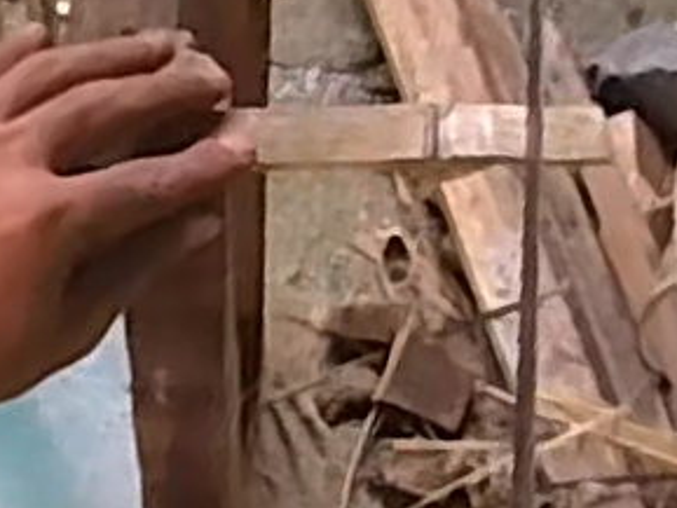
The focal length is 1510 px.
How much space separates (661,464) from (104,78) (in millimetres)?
626

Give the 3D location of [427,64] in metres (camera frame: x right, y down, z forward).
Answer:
(0.072, -0.154, 1.250)

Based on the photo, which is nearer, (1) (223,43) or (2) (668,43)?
(1) (223,43)

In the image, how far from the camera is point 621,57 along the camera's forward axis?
1259 mm

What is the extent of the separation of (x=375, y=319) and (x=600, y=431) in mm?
189

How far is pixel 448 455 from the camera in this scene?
1.018m

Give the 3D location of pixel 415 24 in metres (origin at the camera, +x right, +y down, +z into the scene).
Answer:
(0.063, -0.189, 1.268)

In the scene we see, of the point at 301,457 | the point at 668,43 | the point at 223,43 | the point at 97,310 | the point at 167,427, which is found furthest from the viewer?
the point at 668,43

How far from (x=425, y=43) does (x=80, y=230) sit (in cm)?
85.1

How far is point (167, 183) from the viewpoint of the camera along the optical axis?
0.461 m

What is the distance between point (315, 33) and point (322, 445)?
459 mm

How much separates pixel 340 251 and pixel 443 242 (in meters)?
0.083

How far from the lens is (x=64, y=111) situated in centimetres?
45.4

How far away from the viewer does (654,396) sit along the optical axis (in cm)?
103.0

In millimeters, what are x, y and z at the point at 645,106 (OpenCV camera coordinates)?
(245, -118, 1238)

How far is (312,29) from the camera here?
138.2 centimetres

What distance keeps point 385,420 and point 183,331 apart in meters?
0.520

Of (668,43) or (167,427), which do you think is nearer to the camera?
(167,427)

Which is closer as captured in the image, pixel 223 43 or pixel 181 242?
pixel 181 242

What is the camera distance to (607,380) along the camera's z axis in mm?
1033

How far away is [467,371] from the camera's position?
1086 mm

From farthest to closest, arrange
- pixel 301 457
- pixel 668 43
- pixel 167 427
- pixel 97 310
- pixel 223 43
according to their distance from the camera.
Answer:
pixel 668 43
pixel 301 457
pixel 223 43
pixel 167 427
pixel 97 310

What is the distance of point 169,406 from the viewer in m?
0.609
